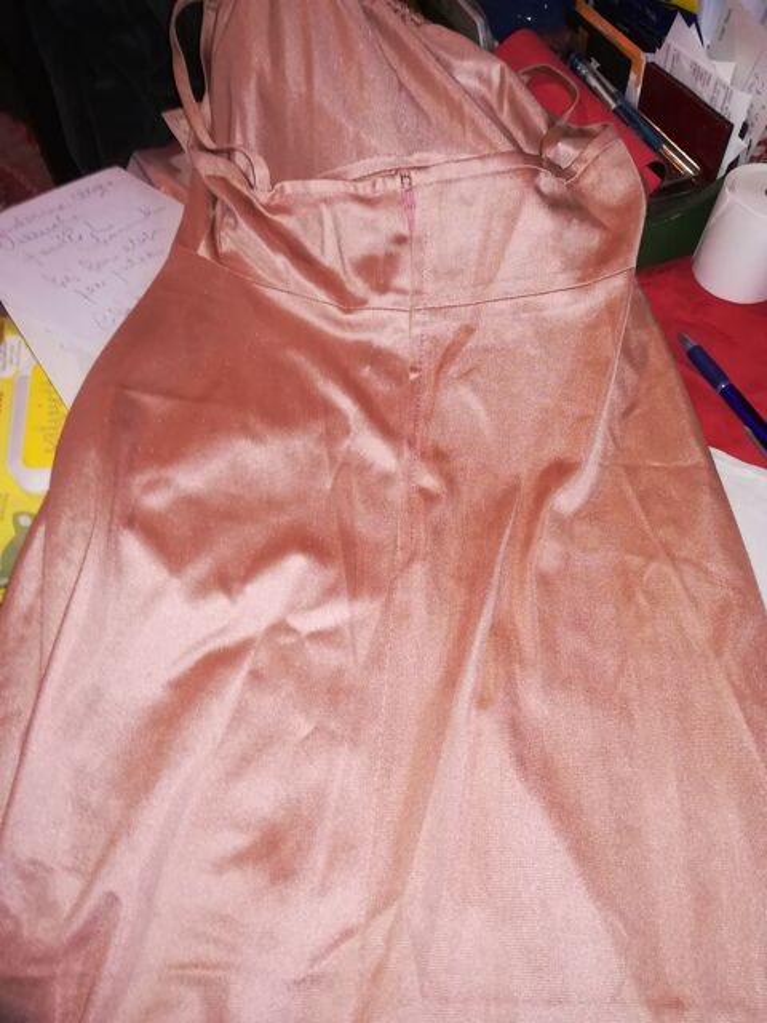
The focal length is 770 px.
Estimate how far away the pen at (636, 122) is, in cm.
57.8
